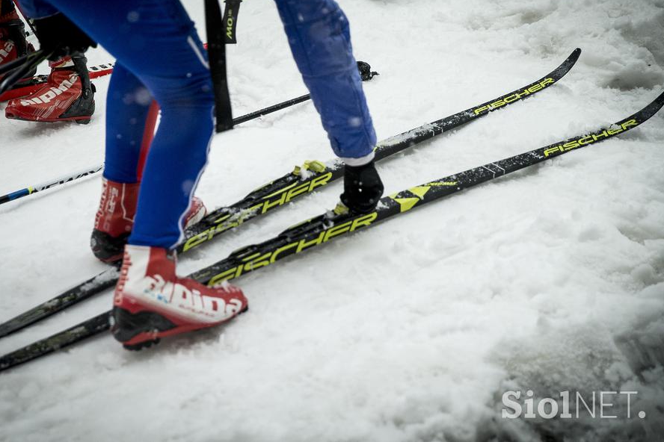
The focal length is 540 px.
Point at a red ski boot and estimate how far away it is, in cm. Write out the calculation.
Location: (166, 299)
Edges: (114, 294), (246, 307)
Span in pixels = √((246 − 114)² + (307 − 294)²) = 133 px
Physical span ≈ 24.8 cm
Distance = focal length × physical span / span in pixels = 540 × 24.8 / 133 = 100.7 cm
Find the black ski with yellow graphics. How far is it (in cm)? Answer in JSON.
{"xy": [276, 199], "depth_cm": 143.3}
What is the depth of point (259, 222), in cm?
142.4
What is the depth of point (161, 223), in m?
0.997
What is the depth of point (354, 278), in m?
1.183
